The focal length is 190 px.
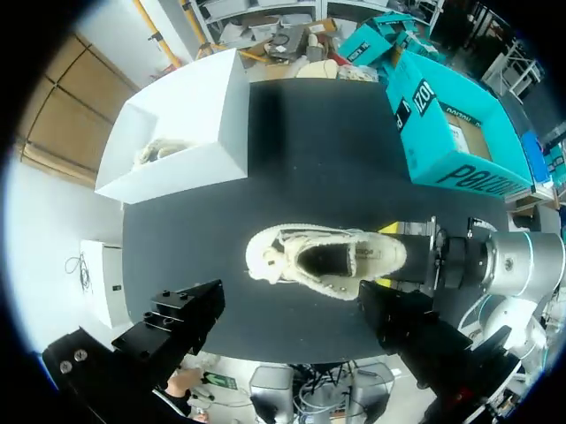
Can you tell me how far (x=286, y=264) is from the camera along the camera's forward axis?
249mm

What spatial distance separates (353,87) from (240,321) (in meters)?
0.61

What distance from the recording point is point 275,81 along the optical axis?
0.40 m

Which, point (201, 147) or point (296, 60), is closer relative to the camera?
point (201, 147)

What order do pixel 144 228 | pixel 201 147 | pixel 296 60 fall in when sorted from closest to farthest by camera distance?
1. pixel 201 147
2. pixel 144 228
3. pixel 296 60

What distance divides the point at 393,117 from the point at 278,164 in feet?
1.01

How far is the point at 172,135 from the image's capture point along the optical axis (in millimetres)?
398

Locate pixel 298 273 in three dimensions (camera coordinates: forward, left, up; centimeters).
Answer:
(24.2, -0.7, -7.1)

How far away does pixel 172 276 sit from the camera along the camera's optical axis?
1.113ft

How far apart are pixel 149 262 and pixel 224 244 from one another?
0.23 meters

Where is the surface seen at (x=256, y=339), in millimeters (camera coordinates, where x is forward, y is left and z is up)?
(307, 71, -234)

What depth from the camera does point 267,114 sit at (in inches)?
15.04

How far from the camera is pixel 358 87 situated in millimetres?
383

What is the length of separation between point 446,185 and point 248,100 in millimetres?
501

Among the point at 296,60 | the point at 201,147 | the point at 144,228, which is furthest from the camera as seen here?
the point at 296,60

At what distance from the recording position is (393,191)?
1.088 feet

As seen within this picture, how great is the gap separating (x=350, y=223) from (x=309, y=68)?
53.28 inches

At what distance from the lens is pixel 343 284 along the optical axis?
0.24m

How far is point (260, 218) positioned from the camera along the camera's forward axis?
0.34 m

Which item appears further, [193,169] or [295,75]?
[295,75]

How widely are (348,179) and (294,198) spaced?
11.0 centimetres

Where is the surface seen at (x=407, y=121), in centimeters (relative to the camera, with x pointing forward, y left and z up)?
(30.4, -24.4, 21.1)

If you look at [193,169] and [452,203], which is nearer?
[193,169]
